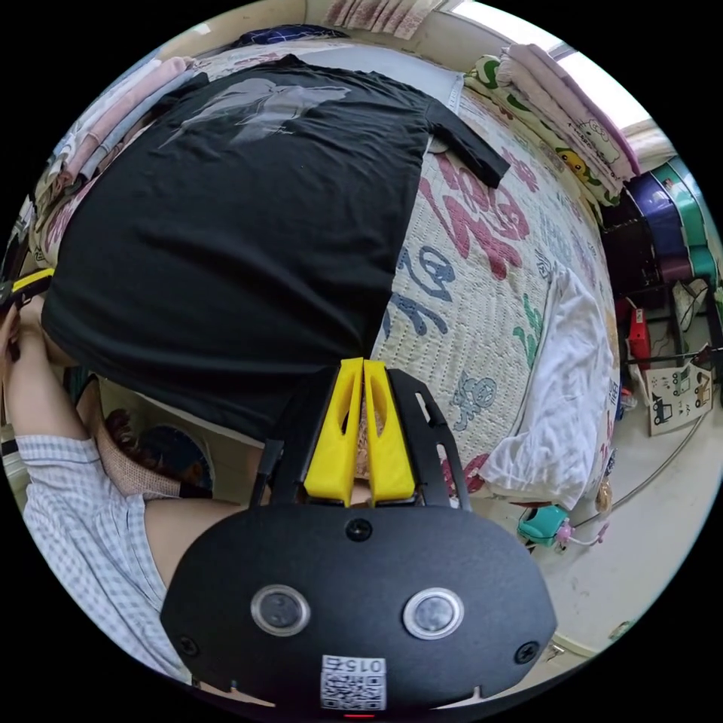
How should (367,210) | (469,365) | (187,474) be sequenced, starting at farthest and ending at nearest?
1. (187,474)
2. (469,365)
3. (367,210)

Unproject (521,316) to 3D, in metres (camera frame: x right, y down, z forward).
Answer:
(0.322, -0.101, 0.345)

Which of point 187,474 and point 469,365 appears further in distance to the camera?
point 187,474

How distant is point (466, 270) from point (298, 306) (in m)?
0.282

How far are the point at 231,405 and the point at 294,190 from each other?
0.954ft

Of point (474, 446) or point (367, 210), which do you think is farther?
point (474, 446)

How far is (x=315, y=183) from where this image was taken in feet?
0.735

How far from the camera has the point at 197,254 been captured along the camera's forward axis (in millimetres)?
193

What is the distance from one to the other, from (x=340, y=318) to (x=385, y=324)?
6.3 centimetres

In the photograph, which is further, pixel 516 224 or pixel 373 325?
pixel 516 224

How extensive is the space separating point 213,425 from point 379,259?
11.86 inches

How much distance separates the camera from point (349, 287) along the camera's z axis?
24.9cm

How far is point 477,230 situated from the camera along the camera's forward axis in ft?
1.068

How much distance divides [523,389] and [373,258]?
36.5 centimetres

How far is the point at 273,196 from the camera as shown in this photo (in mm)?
211

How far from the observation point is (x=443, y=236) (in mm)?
304

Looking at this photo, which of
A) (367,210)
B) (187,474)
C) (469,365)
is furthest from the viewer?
(187,474)

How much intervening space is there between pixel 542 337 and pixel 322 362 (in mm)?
455

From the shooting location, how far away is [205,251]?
195mm

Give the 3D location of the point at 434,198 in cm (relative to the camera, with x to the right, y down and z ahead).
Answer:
(13.4, -30.7, 30.0)

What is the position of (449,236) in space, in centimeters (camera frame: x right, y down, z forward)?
(15.4, -22.5, 30.7)

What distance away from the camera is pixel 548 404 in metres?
0.344

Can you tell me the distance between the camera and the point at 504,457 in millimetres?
321
